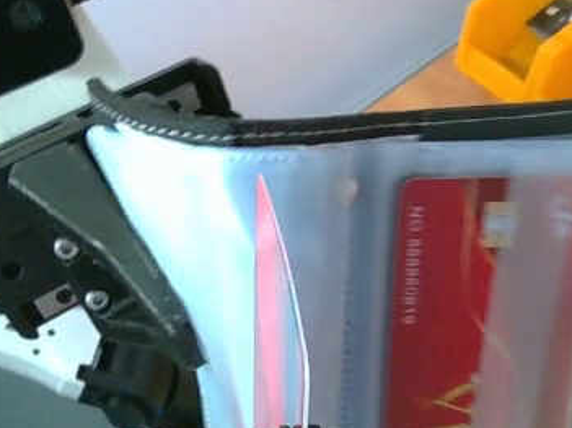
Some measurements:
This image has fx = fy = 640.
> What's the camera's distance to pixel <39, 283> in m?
0.215 meters
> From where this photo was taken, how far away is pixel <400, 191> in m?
0.123 meters
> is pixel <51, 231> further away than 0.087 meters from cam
Yes
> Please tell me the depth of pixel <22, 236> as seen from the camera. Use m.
0.202 meters
